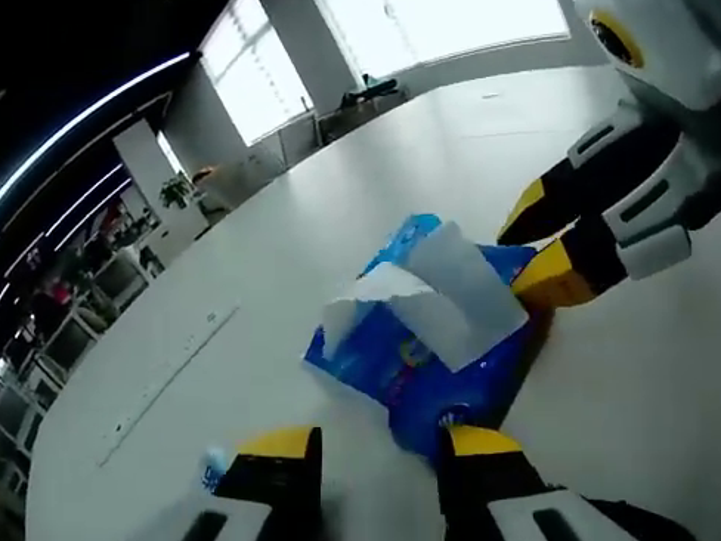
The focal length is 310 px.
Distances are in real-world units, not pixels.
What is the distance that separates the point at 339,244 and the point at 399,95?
6.718 ft

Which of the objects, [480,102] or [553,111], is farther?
[480,102]

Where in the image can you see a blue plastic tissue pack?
(421, 351)

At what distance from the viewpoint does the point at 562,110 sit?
46.9 centimetres

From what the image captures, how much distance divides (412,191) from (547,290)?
29.8cm

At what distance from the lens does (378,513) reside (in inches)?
4.65

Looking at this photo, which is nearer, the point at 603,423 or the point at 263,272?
the point at 603,423

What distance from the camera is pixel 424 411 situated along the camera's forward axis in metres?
0.12

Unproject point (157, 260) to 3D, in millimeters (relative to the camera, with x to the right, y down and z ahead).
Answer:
(-1906, -103, 2474)

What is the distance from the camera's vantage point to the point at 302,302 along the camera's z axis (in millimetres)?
302

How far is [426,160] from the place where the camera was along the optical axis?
49.0cm

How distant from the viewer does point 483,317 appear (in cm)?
13.3

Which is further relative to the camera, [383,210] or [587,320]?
[383,210]

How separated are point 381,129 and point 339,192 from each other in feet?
1.74

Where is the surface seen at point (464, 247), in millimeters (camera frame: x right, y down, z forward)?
(48, -11, 139)

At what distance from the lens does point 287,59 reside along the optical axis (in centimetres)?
245.6

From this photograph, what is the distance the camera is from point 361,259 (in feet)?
1.04

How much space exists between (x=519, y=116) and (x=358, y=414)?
0.62 meters
